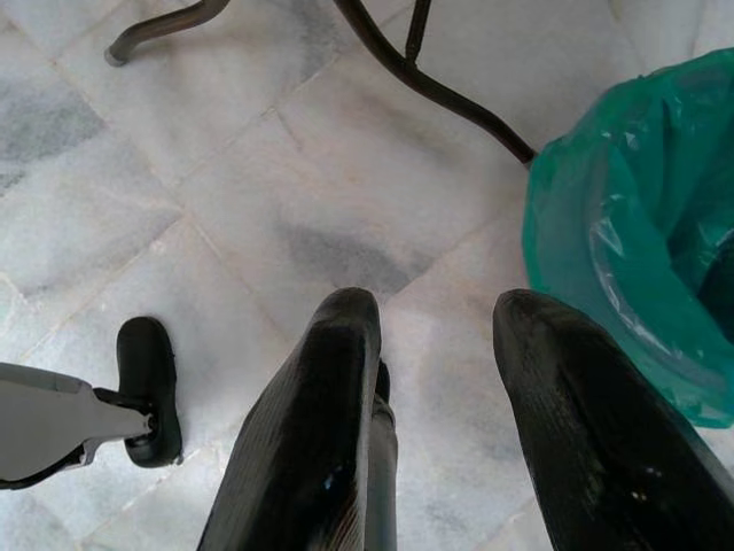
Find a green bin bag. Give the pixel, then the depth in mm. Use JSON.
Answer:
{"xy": [643, 242], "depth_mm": 365}

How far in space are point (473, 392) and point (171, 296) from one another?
43.4 cm

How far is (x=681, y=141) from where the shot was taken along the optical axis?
39.4cm

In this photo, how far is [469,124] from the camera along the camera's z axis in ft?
2.206

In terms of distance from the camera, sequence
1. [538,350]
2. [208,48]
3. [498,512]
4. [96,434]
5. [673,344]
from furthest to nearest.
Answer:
1. [208,48]
2. [498,512]
3. [96,434]
4. [673,344]
5. [538,350]

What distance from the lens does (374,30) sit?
472 millimetres

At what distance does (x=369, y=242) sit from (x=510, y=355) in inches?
22.24

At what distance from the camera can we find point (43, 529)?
61.4cm

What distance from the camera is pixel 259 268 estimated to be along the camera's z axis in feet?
2.112

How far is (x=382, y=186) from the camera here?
65.9 centimetres

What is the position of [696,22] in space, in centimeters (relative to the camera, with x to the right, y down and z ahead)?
(49.7, -37.8, 70.0)

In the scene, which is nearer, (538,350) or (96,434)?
(538,350)

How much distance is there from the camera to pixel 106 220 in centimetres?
65.5

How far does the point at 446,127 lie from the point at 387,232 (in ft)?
0.582

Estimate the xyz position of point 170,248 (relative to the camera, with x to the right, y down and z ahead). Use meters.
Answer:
(-0.278, -0.032, 0.648)

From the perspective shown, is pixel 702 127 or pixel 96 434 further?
pixel 96 434

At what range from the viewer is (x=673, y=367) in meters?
0.357

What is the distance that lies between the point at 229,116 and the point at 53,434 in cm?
46.4
